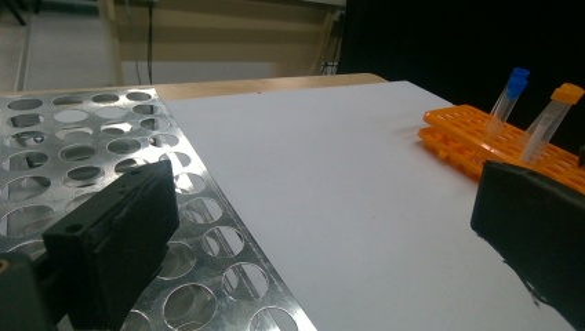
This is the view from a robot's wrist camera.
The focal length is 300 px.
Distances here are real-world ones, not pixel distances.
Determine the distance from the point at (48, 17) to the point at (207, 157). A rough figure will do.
Roughly 353 centimeters.
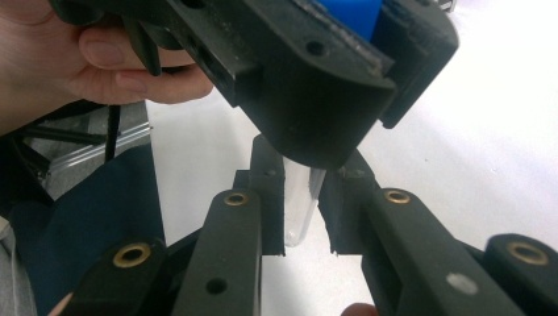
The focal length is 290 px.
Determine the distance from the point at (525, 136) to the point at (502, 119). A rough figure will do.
Roughly 2 centimeters.
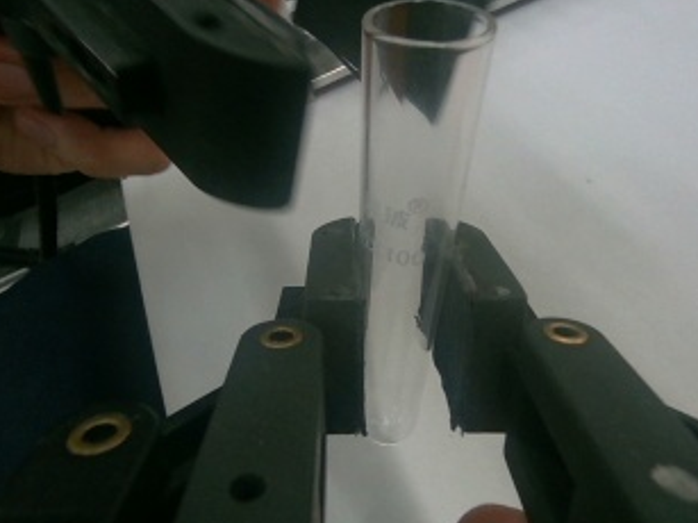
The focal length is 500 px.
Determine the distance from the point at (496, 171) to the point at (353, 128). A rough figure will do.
Roughly 9 centimeters.
